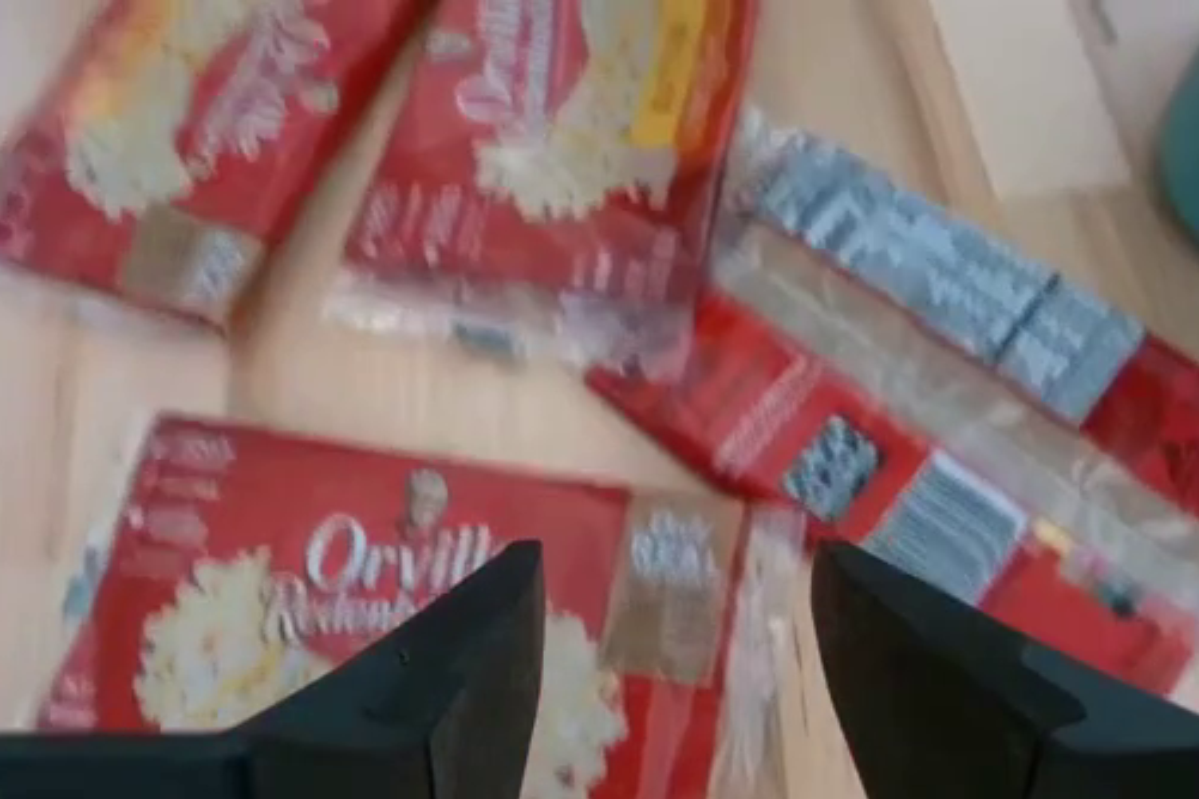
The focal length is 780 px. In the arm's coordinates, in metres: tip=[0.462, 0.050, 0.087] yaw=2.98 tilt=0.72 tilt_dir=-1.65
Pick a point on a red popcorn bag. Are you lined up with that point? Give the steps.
Red popcorn bag: at (144, 187)
Going straight down, the gripper lands at: (682, 633)
Offset right in the picture ≈ -0.158 m
Offset up in the picture ≈ 0.128 m
Picture right, in the arm's axes = (cos(yaw), sin(yaw)) = (cos(2.98), sin(2.98)) = (-0.987, 0.161)
Picture up, in the arm's axes = (-sin(yaw), cos(yaw)) = (-0.161, -0.987)
Move = offset right × picture right + offset up × picture up = -0.158 × (-0.987, 0.161) + 0.128 × (-0.161, -0.987) = (0.135, -0.152) m
Target = tip + move = (0.462, 0.050) + (0.135, -0.152) = (0.597, -0.102) m
Length of the move = √(0.135² + (-0.152)²) = 0.203 m
Lined up (within 0.02 m)? 0.203 ≥ 0.02, so no
